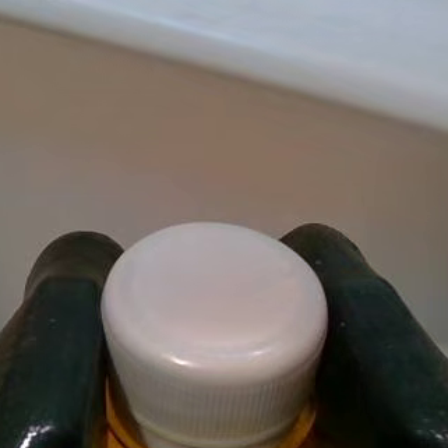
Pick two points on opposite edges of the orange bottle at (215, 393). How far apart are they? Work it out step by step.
True span ≈ 2.4 cm
Edge pixels: (110, 393), (310, 393)
Span in pixels = 310 - 110 = 200 px
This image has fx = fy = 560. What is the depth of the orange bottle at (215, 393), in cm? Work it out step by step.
Depth = focal length × true span / span in pixels = 560 × 2.4 / 200 = 6.7 cm
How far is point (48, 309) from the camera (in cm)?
6.7
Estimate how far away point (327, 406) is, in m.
0.069
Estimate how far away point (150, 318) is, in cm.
6.5
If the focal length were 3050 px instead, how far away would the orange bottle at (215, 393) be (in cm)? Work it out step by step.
Depth = focal length × true span / span in pixels = 3050 × 2.4 / 200 = 36.6 cm
